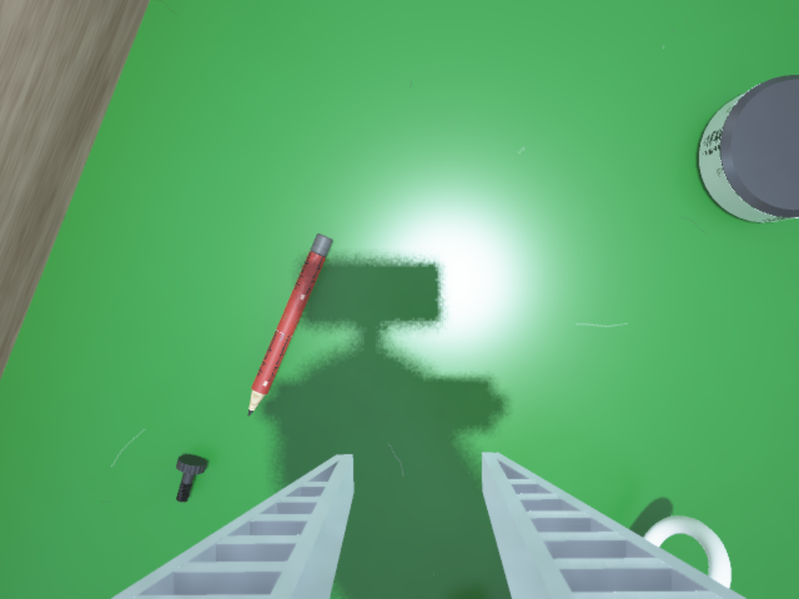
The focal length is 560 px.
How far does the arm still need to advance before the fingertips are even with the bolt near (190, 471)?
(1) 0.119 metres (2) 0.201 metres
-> 2
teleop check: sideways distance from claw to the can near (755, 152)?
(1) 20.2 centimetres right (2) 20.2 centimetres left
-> 1
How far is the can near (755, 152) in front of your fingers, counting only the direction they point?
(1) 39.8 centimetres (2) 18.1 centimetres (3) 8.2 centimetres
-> 2
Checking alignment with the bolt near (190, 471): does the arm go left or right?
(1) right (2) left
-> 2
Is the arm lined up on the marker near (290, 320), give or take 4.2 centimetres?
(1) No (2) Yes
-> 1
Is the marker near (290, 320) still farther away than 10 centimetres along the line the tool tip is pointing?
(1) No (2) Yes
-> 2
